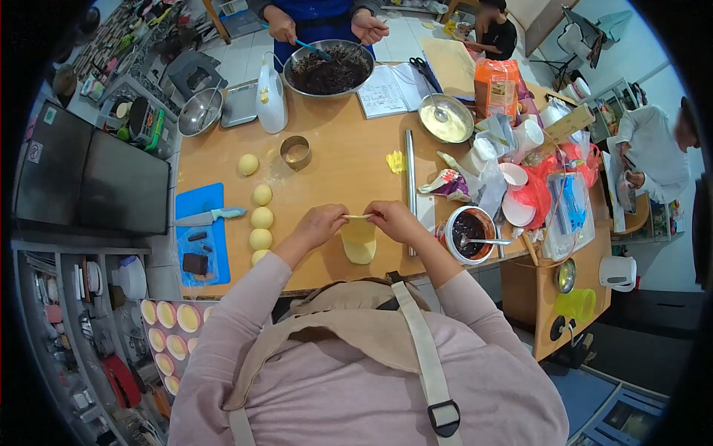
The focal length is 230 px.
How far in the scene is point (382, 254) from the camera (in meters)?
0.59

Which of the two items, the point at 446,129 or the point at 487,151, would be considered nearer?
the point at 487,151

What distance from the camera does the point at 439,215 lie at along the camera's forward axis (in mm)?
604

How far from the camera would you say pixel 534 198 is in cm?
52.2

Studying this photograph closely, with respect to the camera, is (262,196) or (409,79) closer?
(262,196)

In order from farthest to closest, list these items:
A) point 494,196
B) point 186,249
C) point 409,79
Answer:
point 409,79, point 186,249, point 494,196

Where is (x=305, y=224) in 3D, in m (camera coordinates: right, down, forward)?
(-0.109, -0.014, 0.437)

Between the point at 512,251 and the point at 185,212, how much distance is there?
3.429ft

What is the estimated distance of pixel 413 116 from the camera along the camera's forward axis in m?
0.63

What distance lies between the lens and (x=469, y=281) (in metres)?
0.36

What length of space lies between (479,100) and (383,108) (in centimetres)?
30.8

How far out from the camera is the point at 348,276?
0.58 meters

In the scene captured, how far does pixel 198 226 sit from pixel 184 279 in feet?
0.56

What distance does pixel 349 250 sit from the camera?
58.2cm

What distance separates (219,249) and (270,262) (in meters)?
0.30

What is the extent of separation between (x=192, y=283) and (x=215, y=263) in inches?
4.72

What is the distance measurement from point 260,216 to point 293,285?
0.20 metres

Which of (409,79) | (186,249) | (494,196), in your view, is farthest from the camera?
(409,79)

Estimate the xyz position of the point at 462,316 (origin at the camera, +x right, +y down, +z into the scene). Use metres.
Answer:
(0.175, 0.147, 0.349)

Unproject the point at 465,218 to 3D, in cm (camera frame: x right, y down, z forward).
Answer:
(26.2, -3.2, 53.8)

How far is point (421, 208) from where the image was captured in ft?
1.98

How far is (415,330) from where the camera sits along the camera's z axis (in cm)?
22.4

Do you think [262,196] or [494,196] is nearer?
[494,196]
